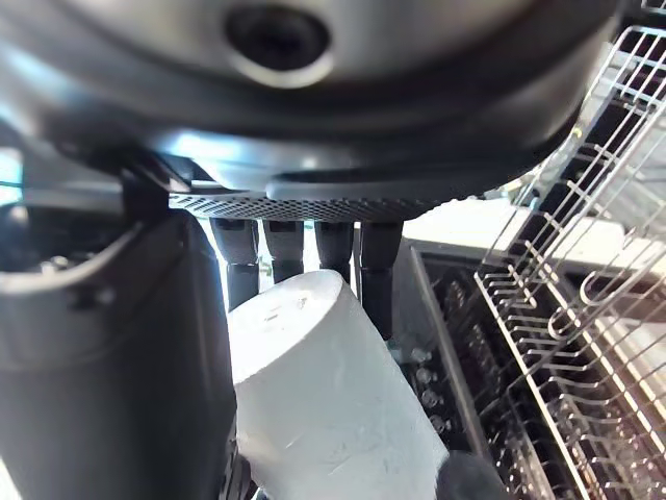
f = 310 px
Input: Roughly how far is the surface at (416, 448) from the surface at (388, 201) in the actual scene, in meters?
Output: 0.078 m
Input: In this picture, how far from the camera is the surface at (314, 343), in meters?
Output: 0.085 m
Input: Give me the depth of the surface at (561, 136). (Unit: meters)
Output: 0.061 m
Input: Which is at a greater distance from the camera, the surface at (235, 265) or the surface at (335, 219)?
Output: the surface at (235, 265)
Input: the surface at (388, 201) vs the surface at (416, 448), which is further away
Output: the surface at (416, 448)
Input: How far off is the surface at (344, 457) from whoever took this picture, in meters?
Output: 0.089 m
